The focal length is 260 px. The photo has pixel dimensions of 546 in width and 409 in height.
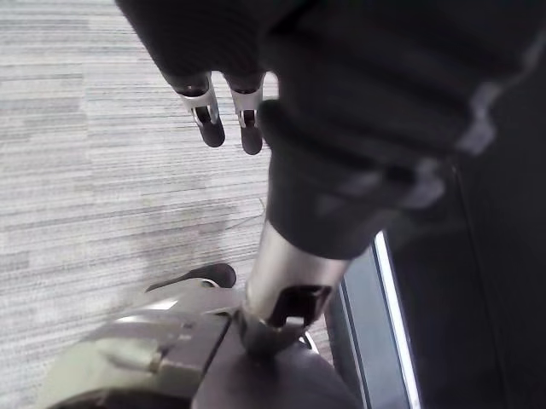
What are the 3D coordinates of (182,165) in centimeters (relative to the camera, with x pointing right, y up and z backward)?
(-20.2, 9.6, -53.4)

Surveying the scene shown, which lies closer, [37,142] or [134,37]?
[37,142]

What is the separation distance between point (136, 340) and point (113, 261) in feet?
1.54

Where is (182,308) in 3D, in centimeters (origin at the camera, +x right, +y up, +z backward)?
(-6.3, -6.3, -16.6)

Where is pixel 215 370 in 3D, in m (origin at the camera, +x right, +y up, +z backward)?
(-0.022, -0.054, -0.088)

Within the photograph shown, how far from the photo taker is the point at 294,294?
7.5cm

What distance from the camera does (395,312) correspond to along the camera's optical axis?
458 millimetres

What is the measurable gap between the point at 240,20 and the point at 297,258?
67mm

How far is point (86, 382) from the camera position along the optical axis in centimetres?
8.3

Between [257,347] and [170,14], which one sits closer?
[170,14]

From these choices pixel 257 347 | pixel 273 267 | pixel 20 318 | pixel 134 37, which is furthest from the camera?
pixel 134 37

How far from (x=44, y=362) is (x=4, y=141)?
406mm

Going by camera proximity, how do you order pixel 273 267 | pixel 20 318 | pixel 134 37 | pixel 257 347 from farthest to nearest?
pixel 134 37, pixel 20 318, pixel 257 347, pixel 273 267

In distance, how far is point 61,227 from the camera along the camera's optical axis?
0.47m

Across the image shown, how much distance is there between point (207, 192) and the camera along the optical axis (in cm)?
53.7

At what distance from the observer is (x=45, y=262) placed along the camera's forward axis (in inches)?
18.19

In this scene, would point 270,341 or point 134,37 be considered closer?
point 270,341

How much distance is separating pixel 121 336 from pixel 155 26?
109 mm

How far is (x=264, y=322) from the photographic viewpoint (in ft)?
0.28

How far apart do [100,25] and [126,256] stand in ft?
1.59

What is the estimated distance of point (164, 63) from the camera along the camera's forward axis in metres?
0.10

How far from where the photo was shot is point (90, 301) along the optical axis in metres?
0.47

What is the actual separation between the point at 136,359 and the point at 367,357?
452mm
